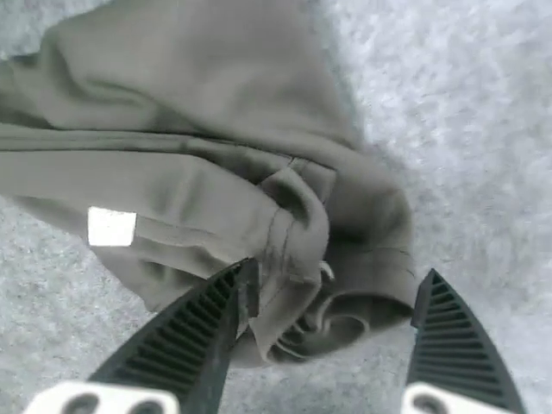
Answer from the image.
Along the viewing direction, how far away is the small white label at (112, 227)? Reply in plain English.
Approximately 15.6 cm.
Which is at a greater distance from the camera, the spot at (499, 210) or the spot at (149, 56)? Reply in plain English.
The spot at (499, 210), it's more distant.
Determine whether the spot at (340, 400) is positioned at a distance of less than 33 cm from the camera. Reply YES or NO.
YES
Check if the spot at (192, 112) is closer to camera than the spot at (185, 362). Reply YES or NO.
NO
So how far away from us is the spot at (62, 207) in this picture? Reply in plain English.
It's 15.5 cm away.
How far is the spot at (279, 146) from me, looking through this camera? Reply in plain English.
About 15.4 cm from the camera.
